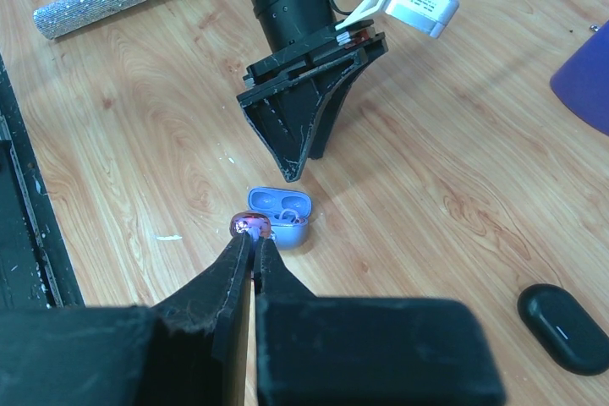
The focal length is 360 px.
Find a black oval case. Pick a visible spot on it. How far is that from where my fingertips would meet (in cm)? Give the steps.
Where the fingertips would meet: at (254, 245), depth ~ 14.9 cm
Black oval case: at (565, 328), depth ~ 26.0 cm
Forward = object depth - fingertip depth = 26.0 - 14.9 = 11.1 cm
Right of the fingertips ~ 22.1 cm
Down from the fingertips ~ 7.5 cm
Straight-line distance = sqrt(forward**2 + right**2 + down**2) = sqrt(11.1**2 + 22.1**2 + 7.5**2) = 25.8 cm
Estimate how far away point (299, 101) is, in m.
0.275
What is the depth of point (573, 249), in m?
0.293
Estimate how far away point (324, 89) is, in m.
0.261
